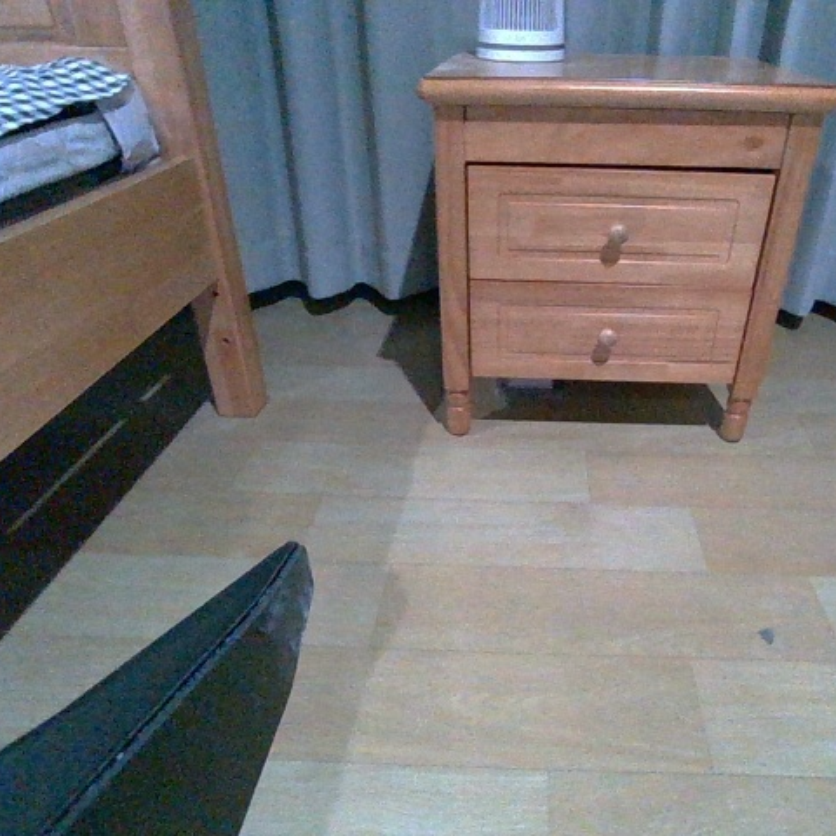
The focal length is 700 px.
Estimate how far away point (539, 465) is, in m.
0.990
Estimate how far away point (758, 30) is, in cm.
99.5
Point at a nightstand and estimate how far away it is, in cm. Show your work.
Pixel: (619, 192)
Edges: (440, 243), (791, 250)
Size in the image = √((791 - 440)² + (250 - 243)²) = 351 px
True size ≈ 42.4 cm
Distance = focal length · true size / size in the image = 700 · 42.4 / 351 = 84.6 cm
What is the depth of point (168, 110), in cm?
78.3
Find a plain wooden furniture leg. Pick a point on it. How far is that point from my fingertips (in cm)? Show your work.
Where the fingertips would meet: at (584, 574), depth ≈ 10.2 cm
Plain wooden furniture leg: at (448, 117), depth ≈ 76.8 cm
Forward = object depth - fingertip depth = 76.8 - 10.2 = 66.6 cm
Right of the fingertips ≈ -9.2 cm
Down from the fingertips ≈ -36.6 cm
Straight-line distance = √(forward² + right² + down²) = √(66.6² + (-9.2)² + (-36.6)²) = 76.5 cm
